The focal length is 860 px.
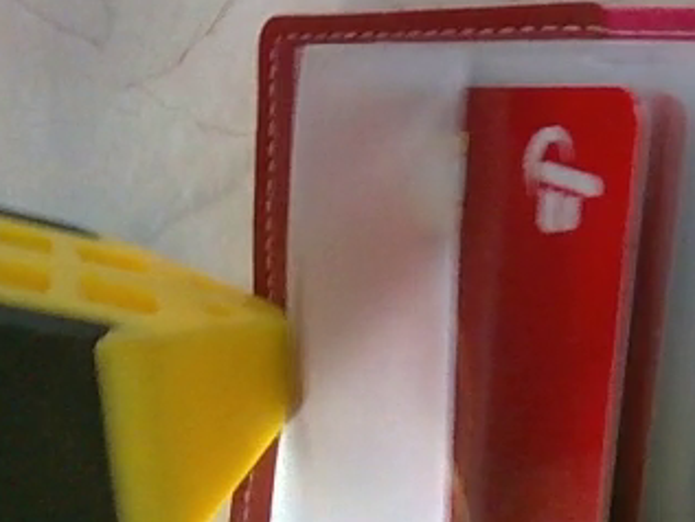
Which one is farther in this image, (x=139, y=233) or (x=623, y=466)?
(x=139, y=233)

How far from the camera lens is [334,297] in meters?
0.122

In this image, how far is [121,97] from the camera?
6.83 inches

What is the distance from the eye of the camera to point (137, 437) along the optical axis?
0.103 metres

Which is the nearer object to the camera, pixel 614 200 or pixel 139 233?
pixel 614 200

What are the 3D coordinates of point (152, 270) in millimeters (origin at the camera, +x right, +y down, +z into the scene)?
(-28, 1, 131)

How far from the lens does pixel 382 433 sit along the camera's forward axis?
0.382 feet

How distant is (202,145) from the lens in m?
0.156

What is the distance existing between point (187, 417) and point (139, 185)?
72 millimetres

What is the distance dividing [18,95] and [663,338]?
0.159 metres

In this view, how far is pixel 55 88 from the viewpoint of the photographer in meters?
0.190

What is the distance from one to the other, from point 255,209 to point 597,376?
0.071 meters

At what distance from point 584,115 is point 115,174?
4.48 inches

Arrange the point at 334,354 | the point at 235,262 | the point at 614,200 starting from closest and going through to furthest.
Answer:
the point at 614,200 < the point at 334,354 < the point at 235,262

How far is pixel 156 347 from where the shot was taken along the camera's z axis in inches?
4.06

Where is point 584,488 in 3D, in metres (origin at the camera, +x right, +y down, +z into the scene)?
(0.025, 0.024, 0.088)

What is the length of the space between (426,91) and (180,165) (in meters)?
0.066

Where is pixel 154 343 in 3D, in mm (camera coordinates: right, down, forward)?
(-22, 10, 103)

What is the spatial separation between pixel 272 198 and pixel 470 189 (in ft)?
0.145

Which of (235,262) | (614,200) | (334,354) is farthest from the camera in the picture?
(235,262)

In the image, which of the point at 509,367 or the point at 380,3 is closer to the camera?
the point at 509,367

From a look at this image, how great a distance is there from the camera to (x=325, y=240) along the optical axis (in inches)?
4.85

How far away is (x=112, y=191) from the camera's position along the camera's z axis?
6.92 inches
